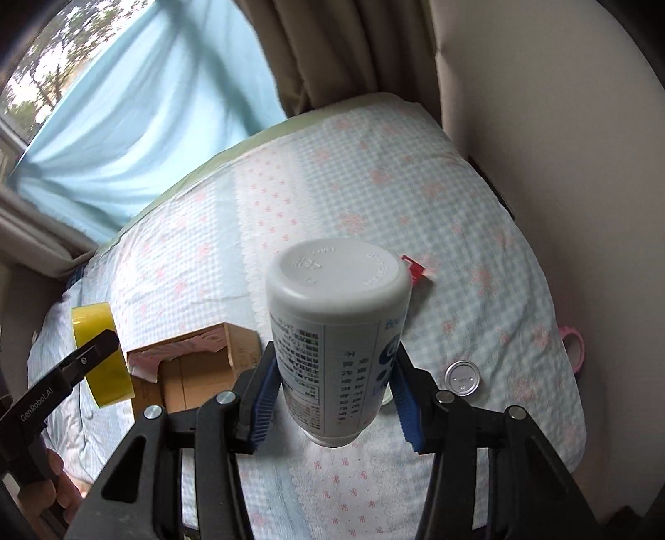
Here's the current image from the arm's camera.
Next, the distance between the white bottle at (336, 332) and the silver lid at (461, 376). Give it in inches. Digits only.
12.2

Next, the distance between the surface at (254, 411) and the surface at (331, 420). Give it in inches. Digits only.
1.6

Next, the distance between the surface at (205, 256) and the surface at (434, 158). Give it in inches. Digits only.
22.0

Next, the distance between the surface at (153, 214) and the surface at (281, 284). Give it in inches. Digits only.
34.1

Tell me the distance from the viewpoint to the surface at (331, 420). Give it in inches. Digits only.
3.9

Camera distance of the white bottle at (336, 332)? Give it in inches. Digits only.
2.9

Depth comparison between the silver lid at (461, 376) and the surface at (254, 411): which is farther?
silver lid at (461, 376)

